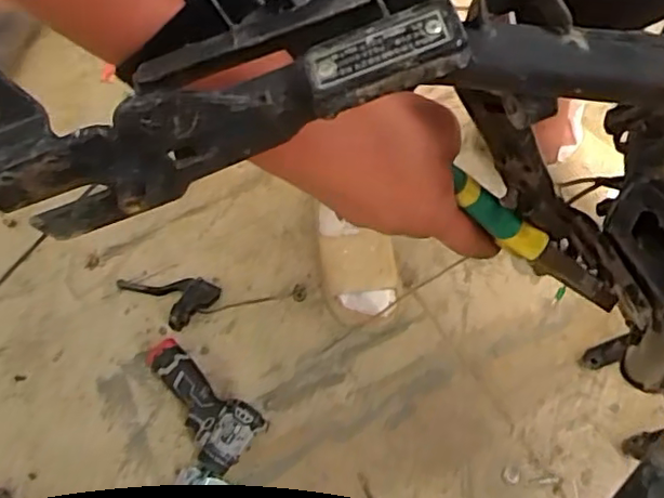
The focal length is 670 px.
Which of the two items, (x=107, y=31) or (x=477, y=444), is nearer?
(x=107, y=31)

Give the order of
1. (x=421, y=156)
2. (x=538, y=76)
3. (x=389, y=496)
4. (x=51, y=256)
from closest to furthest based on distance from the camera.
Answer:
(x=538, y=76), (x=421, y=156), (x=389, y=496), (x=51, y=256)

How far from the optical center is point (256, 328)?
1034mm

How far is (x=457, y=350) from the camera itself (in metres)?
1.02

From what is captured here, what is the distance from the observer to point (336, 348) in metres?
1.03

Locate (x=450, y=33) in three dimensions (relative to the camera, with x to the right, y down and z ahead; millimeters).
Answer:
(43, -78, 240)

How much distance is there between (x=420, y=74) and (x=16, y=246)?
998mm

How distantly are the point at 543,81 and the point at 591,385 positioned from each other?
862 mm

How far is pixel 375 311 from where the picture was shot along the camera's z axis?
39.66 inches

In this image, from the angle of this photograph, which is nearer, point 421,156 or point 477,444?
point 421,156

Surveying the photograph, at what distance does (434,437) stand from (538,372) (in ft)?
0.61

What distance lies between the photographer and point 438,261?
1078mm

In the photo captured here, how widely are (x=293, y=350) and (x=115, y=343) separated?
270 millimetres

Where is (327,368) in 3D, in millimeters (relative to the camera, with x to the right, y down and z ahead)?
(-7, 182, 1017)

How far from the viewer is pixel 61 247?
1071 millimetres

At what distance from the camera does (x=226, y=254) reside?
107.0 cm

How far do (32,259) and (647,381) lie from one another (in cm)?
90.5

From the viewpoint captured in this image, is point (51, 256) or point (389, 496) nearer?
point (389, 496)

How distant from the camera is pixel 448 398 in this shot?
3.278 ft

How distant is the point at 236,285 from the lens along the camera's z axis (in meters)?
1.05

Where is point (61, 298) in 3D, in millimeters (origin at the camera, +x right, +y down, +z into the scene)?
(-423, 77, 1042)

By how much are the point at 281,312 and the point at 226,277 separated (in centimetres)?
10.4

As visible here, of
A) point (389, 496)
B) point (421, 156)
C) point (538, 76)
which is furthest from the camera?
point (389, 496)
